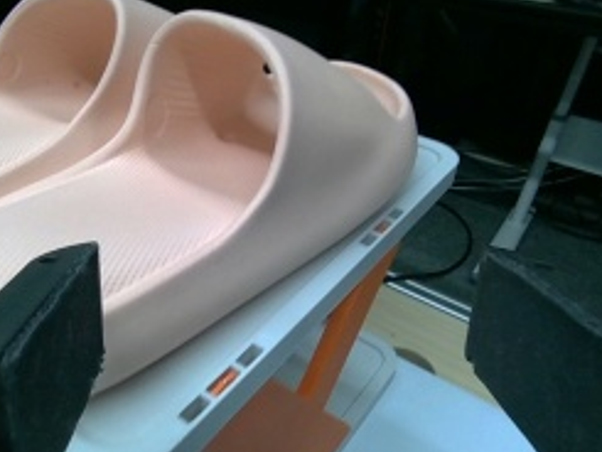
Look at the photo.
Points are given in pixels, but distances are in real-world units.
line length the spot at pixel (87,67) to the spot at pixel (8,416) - 27.8 centimeters
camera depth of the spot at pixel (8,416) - 6.0 centimeters
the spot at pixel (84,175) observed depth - 19.8 centimeters
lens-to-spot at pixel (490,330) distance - 9.6 centimeters
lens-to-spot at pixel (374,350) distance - 40.1 centimeters
